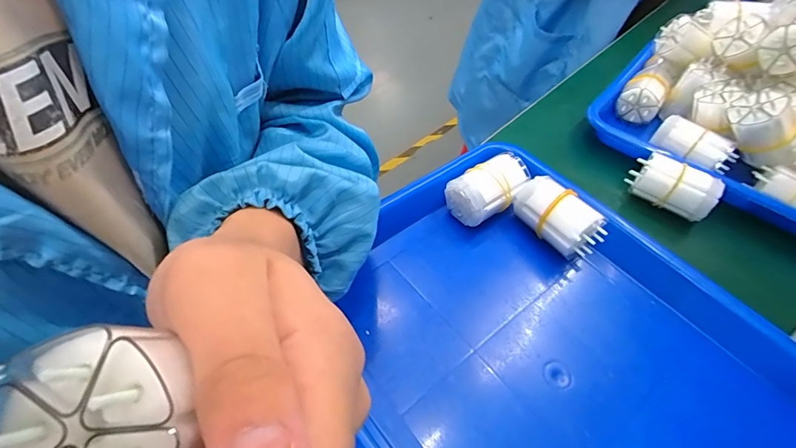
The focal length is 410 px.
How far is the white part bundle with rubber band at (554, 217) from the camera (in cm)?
31.5
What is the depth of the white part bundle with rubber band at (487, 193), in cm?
32.9
